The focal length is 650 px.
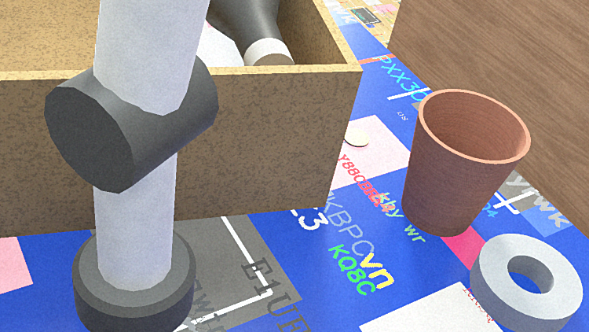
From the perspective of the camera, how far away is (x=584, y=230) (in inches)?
35.22

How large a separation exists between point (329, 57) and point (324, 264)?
13.7 centimetres

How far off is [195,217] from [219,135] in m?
0.073

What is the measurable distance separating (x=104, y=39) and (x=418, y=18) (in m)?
0.897

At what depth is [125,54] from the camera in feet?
0.812

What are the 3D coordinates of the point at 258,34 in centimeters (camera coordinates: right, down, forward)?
(-2.3, -8.4, 41.6)

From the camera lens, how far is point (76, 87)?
261mm

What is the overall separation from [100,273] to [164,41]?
16.7 cm

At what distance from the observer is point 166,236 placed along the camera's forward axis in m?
0.339

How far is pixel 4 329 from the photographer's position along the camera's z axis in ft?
1.194

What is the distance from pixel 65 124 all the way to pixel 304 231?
21.2cm

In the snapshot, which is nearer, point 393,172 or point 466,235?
point 466,235

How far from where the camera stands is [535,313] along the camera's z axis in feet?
1.337

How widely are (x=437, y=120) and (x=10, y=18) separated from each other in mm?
379

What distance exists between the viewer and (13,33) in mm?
559

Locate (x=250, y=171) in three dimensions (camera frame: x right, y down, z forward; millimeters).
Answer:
(-28, 4, 427)

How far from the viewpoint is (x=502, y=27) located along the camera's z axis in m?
0.933

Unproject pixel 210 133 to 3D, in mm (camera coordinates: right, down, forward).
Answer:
(-51, -20, 394)

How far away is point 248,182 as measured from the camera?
43.4 centimetres
